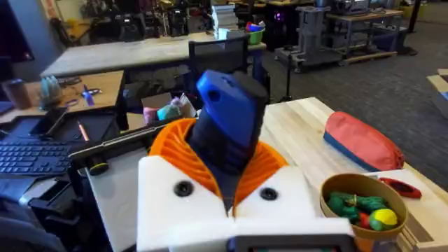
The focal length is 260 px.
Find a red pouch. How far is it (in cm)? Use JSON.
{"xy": [352, 136], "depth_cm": 69.3}
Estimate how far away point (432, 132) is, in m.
2.39
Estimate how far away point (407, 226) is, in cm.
45.8
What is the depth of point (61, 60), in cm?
225.6
